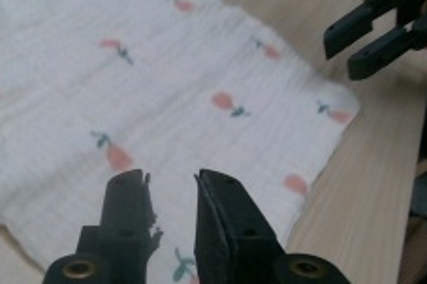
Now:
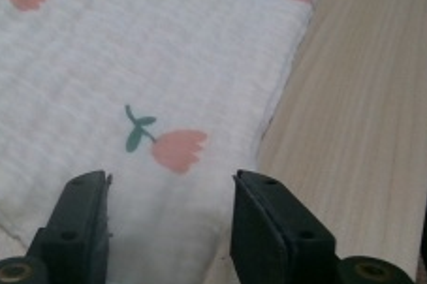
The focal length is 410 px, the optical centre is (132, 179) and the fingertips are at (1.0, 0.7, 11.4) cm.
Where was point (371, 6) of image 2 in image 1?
[349, 196]
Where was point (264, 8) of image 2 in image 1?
[272, 194]
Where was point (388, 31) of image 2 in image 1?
[361, 213]
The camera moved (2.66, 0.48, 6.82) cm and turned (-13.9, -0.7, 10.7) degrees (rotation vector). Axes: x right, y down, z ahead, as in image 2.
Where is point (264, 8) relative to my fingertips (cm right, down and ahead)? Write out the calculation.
In image 1: (272, 194)
Lens distortion: small
With the camera's turn undone = (272, 194) rotated by (13.9, 0.7, -10.7) degrees = (273, 66)
Parallax in y = 66 − 8 = 58 px
Pixels from centre = 66 − 179 = -113 px
Depth = (focal length × move down − pixels from centre × move ahead) ÷ parallax = (410 × 0.48 − (-113) × 6.82) ÷ 58 = (196.8 − (-770.66)) ÷ 58 = 967.46 ÷ 58 = 16.7 cm
Right of the camera = (x − centre x) × depth ÷ focal length = (264 − 132) × 16.7 ÷ 410 = 5.4 cm
Down from the camera = (y − centre y) × depth ÷ focal length = (8 − 179) × 16.7 ÷ 410 = -7.0 cm
From the fingertips = (right, down, depth) − fingertips = (5.4, -7.0, 16.7) − (1.0, 0.7, 11.4) = (4.4, -7.7, 5.3) cm
If I closed now, would that point be between the fingertips? no
